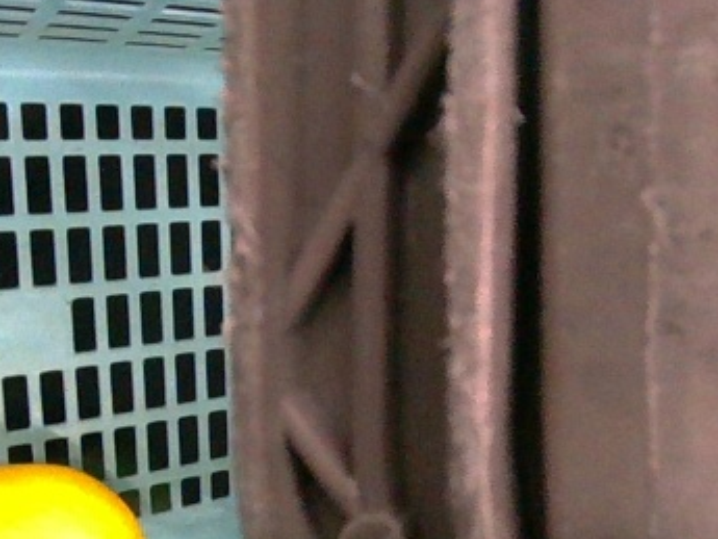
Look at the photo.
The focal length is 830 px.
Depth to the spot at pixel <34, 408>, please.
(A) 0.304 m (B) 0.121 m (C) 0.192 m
(A) 0.304 m
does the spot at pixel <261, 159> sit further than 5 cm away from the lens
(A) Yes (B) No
(A) Yes
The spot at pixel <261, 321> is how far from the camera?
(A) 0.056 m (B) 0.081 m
(B) 0.081 m
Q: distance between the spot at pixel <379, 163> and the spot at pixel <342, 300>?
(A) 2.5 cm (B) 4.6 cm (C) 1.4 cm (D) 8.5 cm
(C) 1.4 cm
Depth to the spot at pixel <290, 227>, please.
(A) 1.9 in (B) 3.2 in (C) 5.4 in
(B) 3.2 in
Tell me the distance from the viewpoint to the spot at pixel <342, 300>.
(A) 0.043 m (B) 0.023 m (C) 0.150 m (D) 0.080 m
(D) 0.080 m
